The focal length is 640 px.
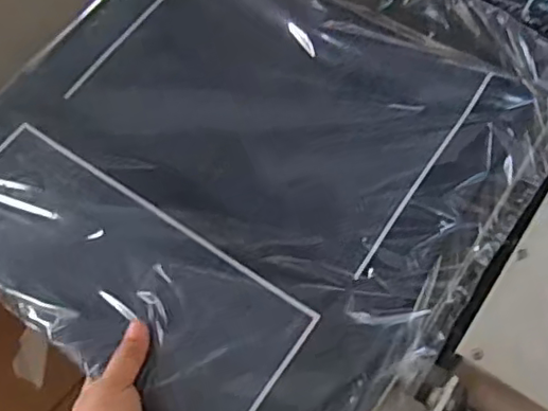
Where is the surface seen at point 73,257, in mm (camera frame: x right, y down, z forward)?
(-173, 45, 573)

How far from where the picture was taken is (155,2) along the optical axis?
0.69 m

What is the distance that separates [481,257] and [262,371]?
216mm

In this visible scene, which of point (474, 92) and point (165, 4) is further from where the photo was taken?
point (165, 4)

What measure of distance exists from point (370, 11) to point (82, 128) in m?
0.32

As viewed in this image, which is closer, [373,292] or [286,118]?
[373,292]

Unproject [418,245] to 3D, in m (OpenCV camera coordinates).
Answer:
(0.126, 0.034, 0.550)

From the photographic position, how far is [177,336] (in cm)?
53.1

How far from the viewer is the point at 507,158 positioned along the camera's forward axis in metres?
0.60

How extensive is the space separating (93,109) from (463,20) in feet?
1.28

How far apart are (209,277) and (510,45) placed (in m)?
0.39

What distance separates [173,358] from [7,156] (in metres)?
0.26

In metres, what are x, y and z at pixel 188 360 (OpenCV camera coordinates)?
(-0.068, 0.125, 0.527)

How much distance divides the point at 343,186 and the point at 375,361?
16.3 centimetres

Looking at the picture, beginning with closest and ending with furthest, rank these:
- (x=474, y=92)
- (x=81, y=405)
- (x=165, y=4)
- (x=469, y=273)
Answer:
(x=81, y=405) → (x=469, y=273) → (x=474, y=92) → (x=165, y=4)

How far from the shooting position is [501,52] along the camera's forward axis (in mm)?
644

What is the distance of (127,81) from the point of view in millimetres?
653

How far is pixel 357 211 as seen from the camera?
1.914 ft

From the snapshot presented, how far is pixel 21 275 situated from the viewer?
22.62 inches

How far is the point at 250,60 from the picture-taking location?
66.2cm

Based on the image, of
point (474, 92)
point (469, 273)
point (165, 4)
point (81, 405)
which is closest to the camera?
point (81, 405)

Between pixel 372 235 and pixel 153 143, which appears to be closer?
pixel 372 235

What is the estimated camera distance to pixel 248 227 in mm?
591
